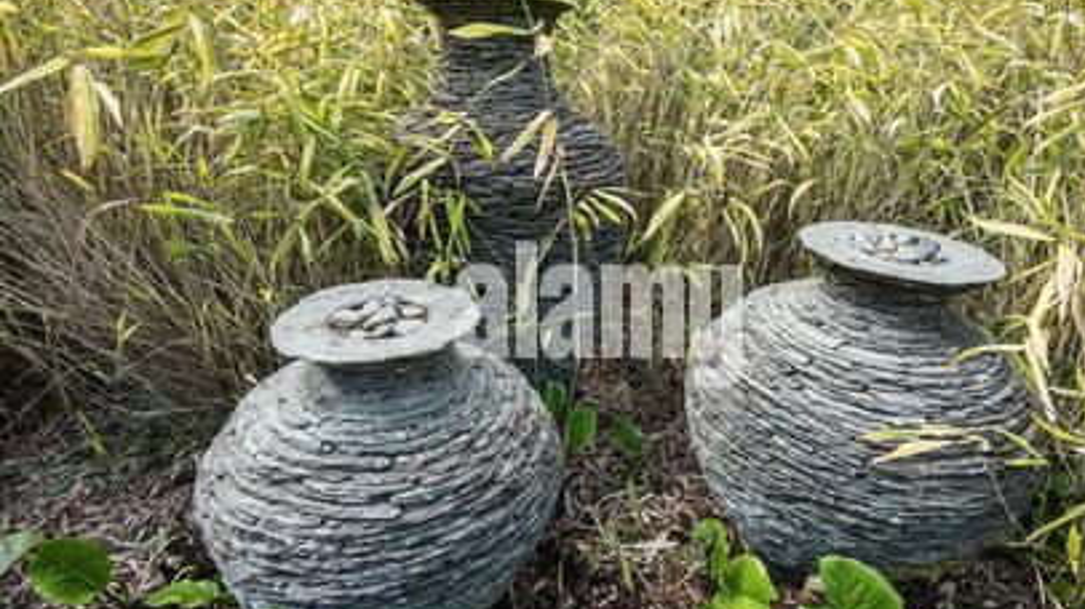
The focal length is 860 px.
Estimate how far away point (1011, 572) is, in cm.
141.4
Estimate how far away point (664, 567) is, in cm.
141.6
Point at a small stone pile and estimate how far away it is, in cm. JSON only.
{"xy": [378, 319], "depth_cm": 115.6}
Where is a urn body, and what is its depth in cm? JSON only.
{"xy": [380, 487], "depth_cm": 108.5}
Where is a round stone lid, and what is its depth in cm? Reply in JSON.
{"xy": [375, 321], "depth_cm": 115.2}
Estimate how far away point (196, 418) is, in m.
1.633
